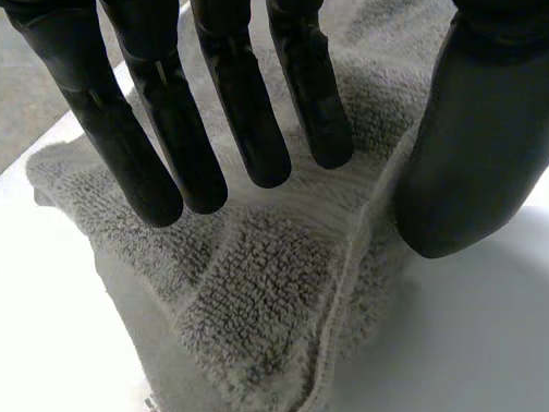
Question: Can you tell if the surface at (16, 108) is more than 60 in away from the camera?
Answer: No.

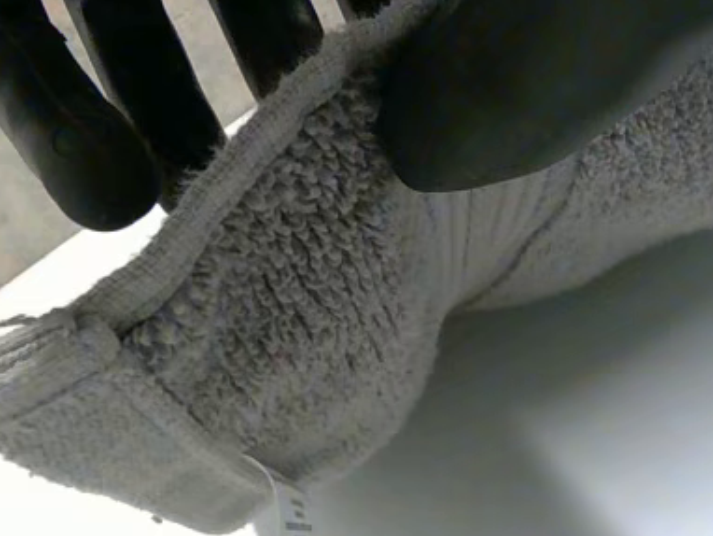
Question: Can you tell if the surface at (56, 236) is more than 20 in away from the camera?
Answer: Yes.

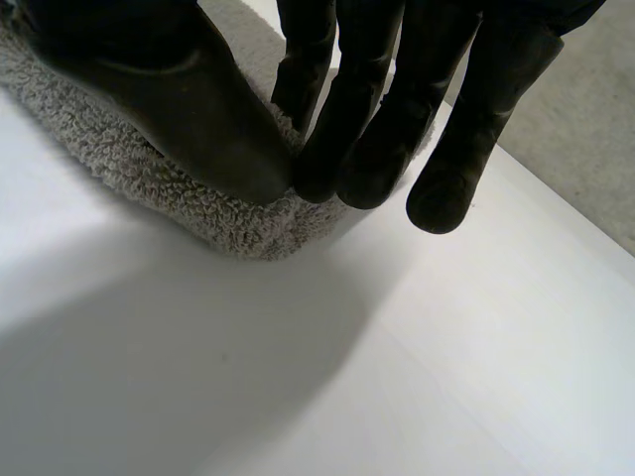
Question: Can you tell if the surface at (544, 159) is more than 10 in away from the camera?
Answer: Yes.

